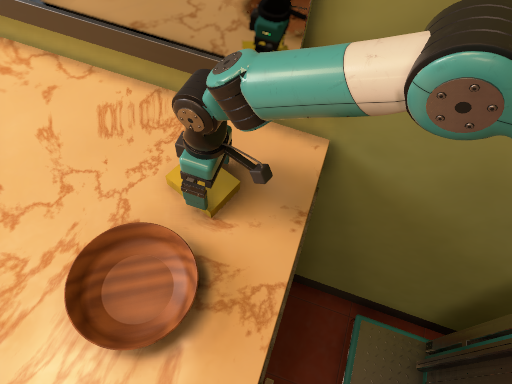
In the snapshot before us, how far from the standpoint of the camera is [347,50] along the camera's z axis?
13.48 inches

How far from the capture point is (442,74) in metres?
0.279

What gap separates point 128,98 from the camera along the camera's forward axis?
777 mm

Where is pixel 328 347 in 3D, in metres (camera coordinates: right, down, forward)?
(0.276, 0.593, 1.401)

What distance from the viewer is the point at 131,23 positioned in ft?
2.169

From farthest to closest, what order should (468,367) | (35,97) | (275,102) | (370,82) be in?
(468,367)
(35,97)
(275,102)
(370,82)

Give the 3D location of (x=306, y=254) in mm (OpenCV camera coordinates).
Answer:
(174, 215, 1264)

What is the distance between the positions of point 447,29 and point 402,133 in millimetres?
419

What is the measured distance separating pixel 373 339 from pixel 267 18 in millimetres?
1142

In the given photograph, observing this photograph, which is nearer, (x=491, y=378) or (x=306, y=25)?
(x=306, y=25)

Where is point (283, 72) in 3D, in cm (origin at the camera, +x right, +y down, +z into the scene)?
(2.8, -12.1, 37.2)

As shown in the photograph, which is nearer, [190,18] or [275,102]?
[275,102]

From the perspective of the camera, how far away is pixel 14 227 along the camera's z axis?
0.612 meters

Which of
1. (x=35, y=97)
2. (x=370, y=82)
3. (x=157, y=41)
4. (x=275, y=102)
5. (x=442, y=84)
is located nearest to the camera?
(x=442, y=84)

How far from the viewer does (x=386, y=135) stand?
70.5 centimetres

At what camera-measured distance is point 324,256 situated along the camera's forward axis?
1.231 meters

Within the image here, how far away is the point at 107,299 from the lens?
1.834ft

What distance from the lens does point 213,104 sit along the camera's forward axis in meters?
0.451

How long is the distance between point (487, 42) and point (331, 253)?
989 mm

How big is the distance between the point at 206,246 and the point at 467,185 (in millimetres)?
537

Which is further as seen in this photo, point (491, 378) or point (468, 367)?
point (468, 367)

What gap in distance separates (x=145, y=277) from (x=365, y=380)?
3.194 ft

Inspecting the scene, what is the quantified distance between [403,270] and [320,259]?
0.875 feet
